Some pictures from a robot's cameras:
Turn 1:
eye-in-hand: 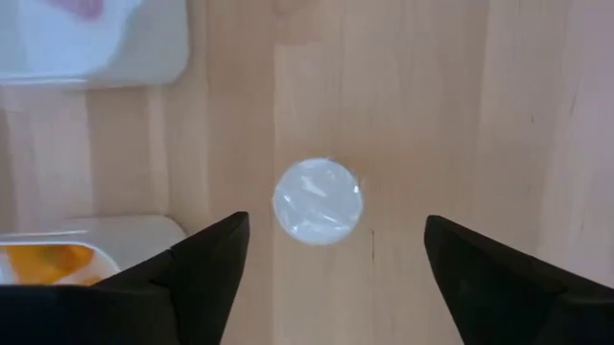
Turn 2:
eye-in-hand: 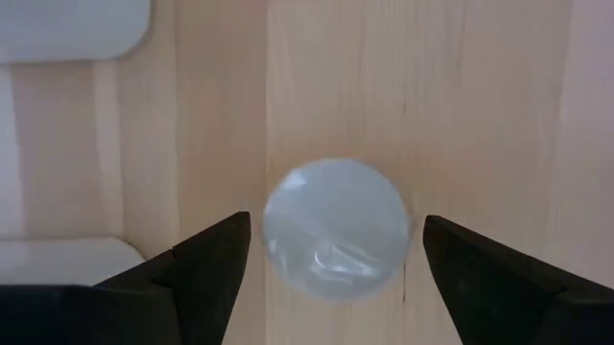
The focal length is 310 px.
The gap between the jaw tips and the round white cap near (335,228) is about 19 mm.
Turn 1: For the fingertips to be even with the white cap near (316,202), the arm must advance 45 mm.
